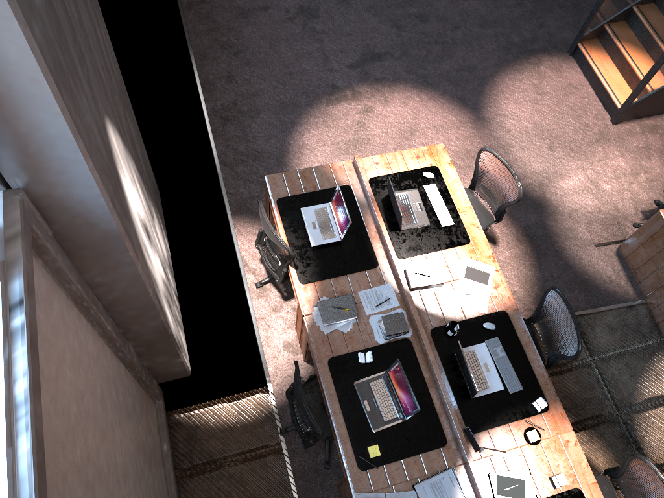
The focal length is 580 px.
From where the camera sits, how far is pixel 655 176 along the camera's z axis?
6.46 metres

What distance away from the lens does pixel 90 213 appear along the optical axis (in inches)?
96.9

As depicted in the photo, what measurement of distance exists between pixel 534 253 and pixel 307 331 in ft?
8.85

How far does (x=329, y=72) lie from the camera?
6.75 m

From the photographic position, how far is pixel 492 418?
14.1 ft

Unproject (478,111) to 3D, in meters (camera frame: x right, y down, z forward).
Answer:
(1.70, -1.60, 6.67)

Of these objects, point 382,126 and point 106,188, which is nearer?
point 106,188

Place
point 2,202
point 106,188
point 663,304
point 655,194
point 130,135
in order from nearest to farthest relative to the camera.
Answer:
point 2,202 < point 106,188 < point 130,135 < point 663,304 < point 655,194

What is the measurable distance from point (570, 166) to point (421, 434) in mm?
3749

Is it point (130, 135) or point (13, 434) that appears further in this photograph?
point (130, 135)

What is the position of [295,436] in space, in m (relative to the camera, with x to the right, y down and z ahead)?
(-0.31, 1.57, 4.82)

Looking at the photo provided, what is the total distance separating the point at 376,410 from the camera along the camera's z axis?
13.9 ft

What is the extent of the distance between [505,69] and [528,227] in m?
2.23

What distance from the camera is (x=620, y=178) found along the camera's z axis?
21.0 ft

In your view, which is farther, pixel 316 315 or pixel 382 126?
pixel 382 126

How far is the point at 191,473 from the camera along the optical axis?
4.63 metres

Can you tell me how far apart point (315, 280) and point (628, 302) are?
323 centimetres

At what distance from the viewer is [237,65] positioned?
668 cm

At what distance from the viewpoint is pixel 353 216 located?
5000mm

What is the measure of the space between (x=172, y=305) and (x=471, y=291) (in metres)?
2.41

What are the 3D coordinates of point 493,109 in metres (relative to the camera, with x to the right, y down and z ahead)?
(1.89, -1.62, 6.71)

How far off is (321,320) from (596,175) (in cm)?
381

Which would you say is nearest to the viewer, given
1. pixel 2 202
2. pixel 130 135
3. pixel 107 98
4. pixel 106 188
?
pixel 2 202
